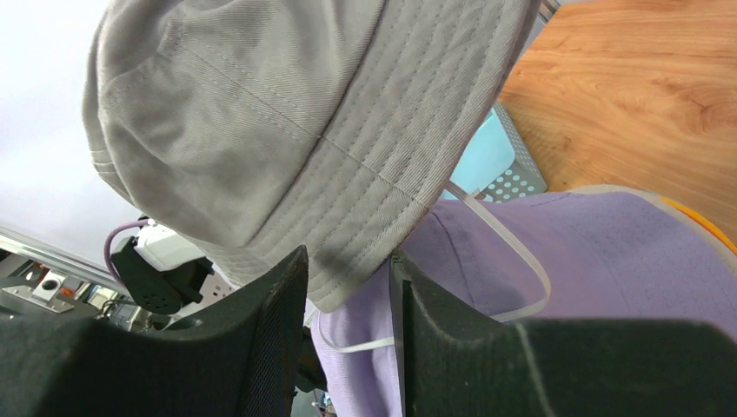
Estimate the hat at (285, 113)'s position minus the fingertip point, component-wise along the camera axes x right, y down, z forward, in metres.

[-0.024, -0.054, -0.010]

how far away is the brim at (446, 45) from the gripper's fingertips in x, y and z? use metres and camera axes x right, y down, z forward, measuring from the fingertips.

[0.033, -0.073, -0.025]

